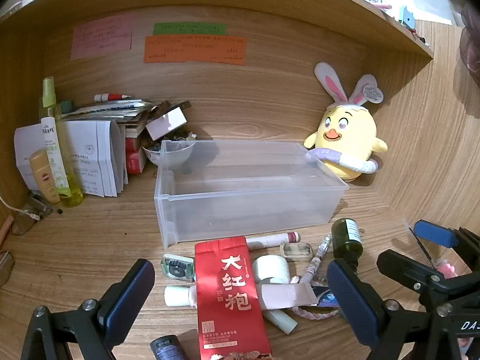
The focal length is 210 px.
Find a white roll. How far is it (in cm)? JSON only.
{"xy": [271, 269], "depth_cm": 19.8}
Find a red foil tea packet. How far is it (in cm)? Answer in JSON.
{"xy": [231, 304], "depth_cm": 16.4}
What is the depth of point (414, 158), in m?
0.311
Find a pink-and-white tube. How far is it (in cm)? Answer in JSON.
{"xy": [273, 240], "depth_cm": 26.1}
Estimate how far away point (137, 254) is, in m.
0.228
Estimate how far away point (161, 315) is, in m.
0.173
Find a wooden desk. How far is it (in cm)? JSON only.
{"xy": [82, 254], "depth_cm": 20.9}
